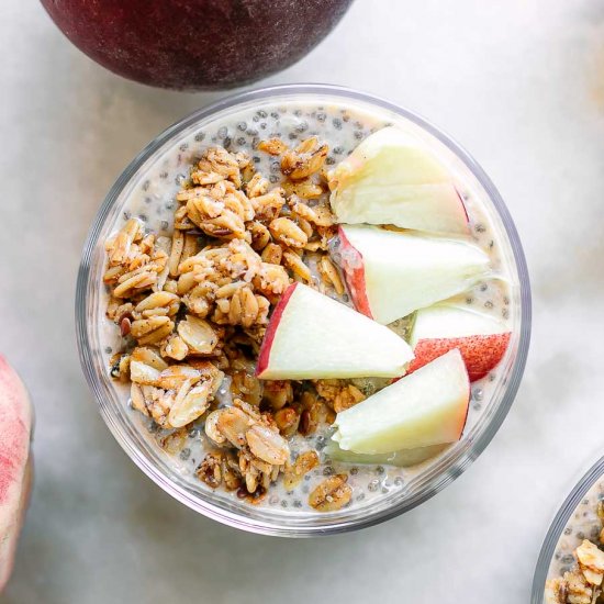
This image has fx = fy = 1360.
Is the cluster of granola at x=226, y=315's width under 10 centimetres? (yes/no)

Yes.

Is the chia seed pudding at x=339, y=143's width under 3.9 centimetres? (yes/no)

No.

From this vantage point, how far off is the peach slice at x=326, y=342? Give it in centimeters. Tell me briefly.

It's 24.1 centimetres away.

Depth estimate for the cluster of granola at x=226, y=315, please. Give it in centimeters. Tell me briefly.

Roughly 24.5 centimetres.

